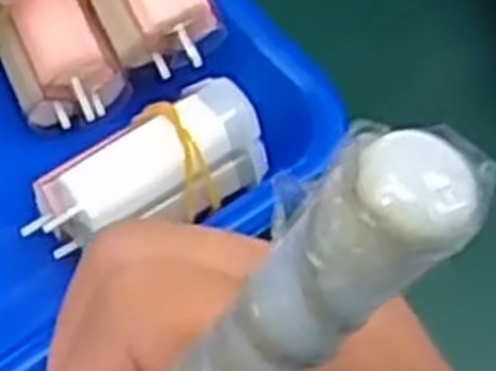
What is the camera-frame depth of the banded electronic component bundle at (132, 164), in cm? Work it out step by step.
Opposite edges: (22, 235), (258, 117)
Physical span across the view ≈ 7.8 cm
Span in pixels = √((258 - 22)² + (235 - 117)²) = 264 px
Focal length ≈ 1140 px
Distance = focal length · physical span / span in pixels = 1140 · 7.8 / 264 = 33.7 cm
